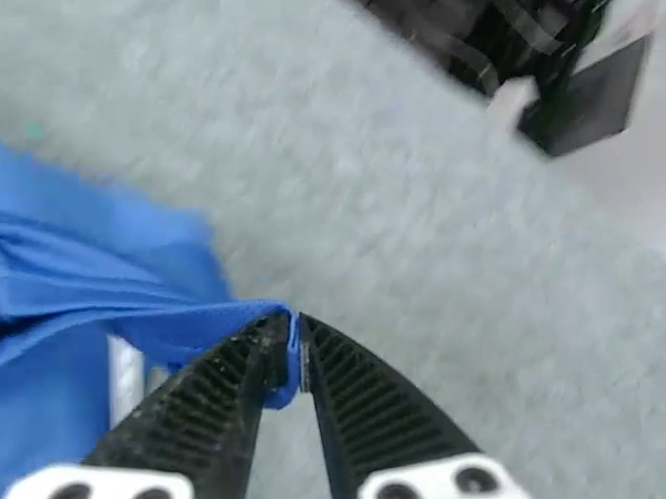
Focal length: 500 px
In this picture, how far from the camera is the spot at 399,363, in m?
0.308 meters

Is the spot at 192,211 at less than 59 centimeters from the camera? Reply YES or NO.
YES

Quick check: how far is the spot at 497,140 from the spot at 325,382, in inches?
11.4 inches

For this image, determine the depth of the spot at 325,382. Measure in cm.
10.3 centimeters

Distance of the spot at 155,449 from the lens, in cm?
8.3 centimeters

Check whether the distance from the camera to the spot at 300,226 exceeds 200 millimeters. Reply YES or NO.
YES

